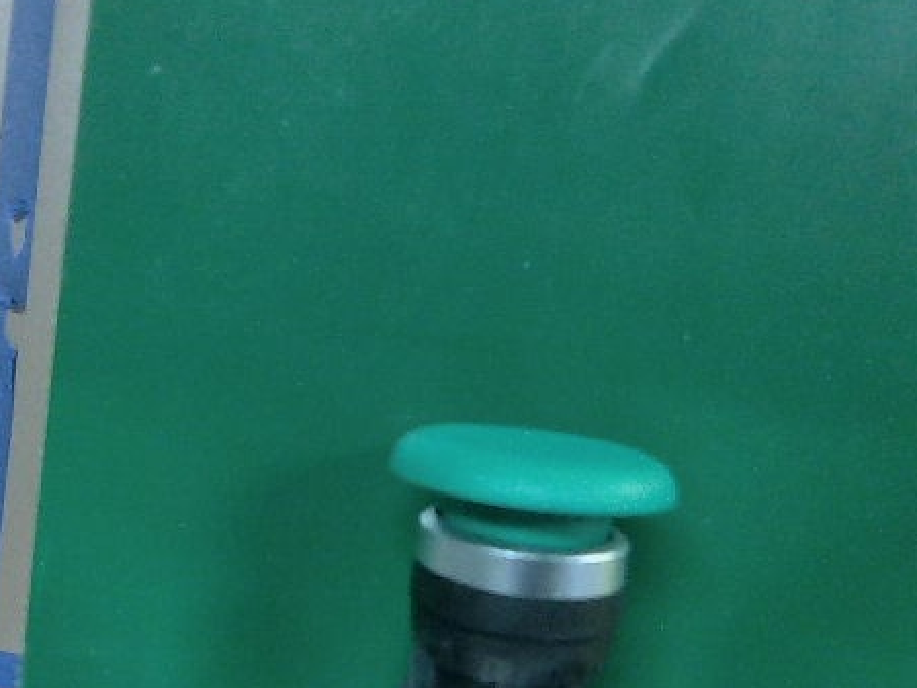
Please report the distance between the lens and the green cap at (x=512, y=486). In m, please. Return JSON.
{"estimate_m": 0.133}
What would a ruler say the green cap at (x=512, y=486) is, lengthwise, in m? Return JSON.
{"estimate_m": 0.042}
